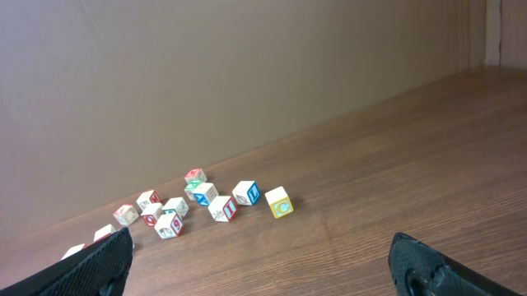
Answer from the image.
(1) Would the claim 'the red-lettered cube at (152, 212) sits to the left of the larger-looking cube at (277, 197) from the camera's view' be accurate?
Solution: yes
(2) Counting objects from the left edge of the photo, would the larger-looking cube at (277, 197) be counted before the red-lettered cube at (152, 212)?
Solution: no
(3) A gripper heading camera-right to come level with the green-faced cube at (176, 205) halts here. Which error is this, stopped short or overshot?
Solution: overshot
